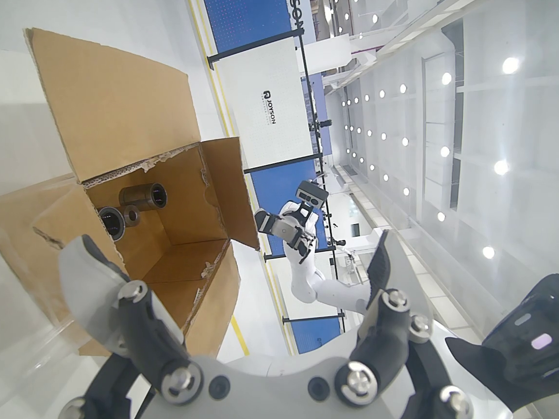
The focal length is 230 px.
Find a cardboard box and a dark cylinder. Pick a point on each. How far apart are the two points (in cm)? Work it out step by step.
Cardboard box: pixel (123, 112), depth ~ 24.0 cm
Dark cylinder: pixel (149, 196), depth ~ 41.4 cm
Offset across the image ~ 9.1 cm
Depth offset = 41.4 - 24.0 = 17.4 cm
Distance = sqrt(offset across the image**2 + depth offset**2) = sqrt(9.1**2 + 17.4**2) = 19.6 cm
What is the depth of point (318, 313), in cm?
394.1
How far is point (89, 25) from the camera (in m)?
1.083
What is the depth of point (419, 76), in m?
5.504
